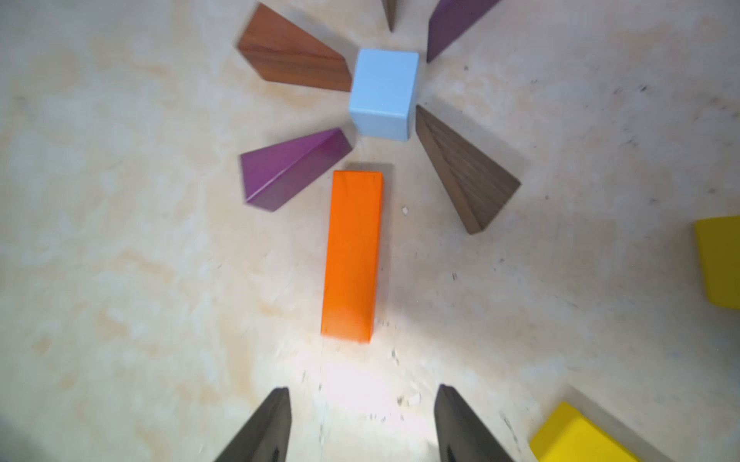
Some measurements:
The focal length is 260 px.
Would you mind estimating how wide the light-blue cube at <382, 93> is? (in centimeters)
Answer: 3.1 centimeters
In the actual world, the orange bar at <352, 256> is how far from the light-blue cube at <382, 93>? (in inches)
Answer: 3.0 inches
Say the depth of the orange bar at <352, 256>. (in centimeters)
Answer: 13.6 centimeters
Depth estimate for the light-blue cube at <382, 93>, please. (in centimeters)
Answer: 12.3 centimeters
